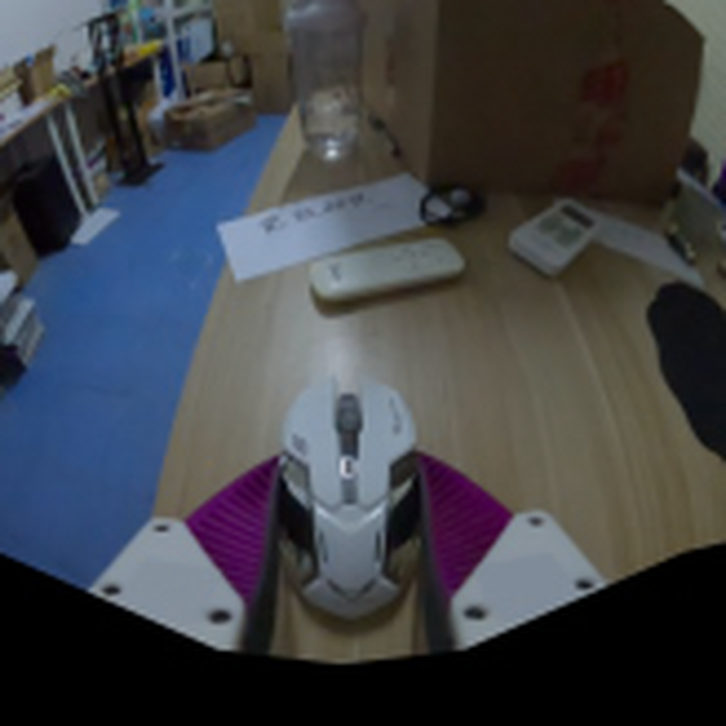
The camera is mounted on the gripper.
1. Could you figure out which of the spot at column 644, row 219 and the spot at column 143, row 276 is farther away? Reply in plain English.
The spot at column 143, row 276, by depth.
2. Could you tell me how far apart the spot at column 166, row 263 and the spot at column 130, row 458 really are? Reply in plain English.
Approximately 0.84 metres.
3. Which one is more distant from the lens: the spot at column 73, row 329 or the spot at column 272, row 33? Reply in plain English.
the spot at column 272, row 33
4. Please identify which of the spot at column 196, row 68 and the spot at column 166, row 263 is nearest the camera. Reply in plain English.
The spot at column 166, row 263, I think.
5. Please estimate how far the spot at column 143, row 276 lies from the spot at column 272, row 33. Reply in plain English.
My estimate is 2.06 metres.
